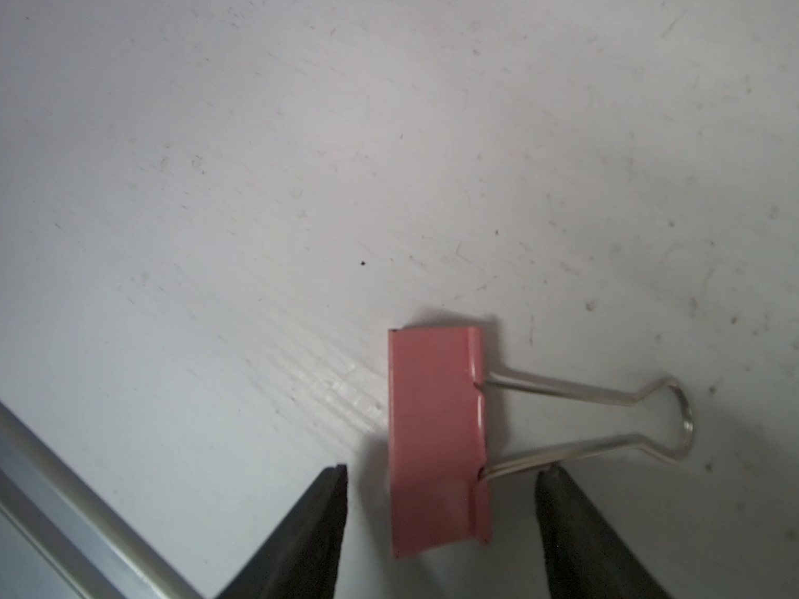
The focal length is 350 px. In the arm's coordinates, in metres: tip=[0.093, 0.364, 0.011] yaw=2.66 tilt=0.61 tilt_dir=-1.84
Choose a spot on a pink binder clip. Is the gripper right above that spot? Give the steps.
Pink binder clip: at (442, 471)
Going straight down, the gripper lands at: (440, 484)
Gap right in the image: about 0.001 m
Gap up in the image: about 0.005 m
Image right, in the arm's axes = (cos(yaw), sin(yaw)) = (cos(2.66), sin(2.66)) = (-0.886, 0.463)
Image up, in the arm's axes = (-sin(yaw), cos(yaw)) = (-0.463, -0.886)
Move = gap right * image right + gap up * image up = 0.001 * (-0.886, 0.463) + 0.005 * (-0.463, -0.886) = (-0.003, -0.004) m
Goal = tip + move = (0.093, 0.364) + (-0.003, -0.004) = (0.090, 0.360) m
Length of the move = sqrt((-0.003)^2 + (-0.004)^2) = 0.005 m
Lined up (within 0.02 m)? 0.005 < 0.02, so yes
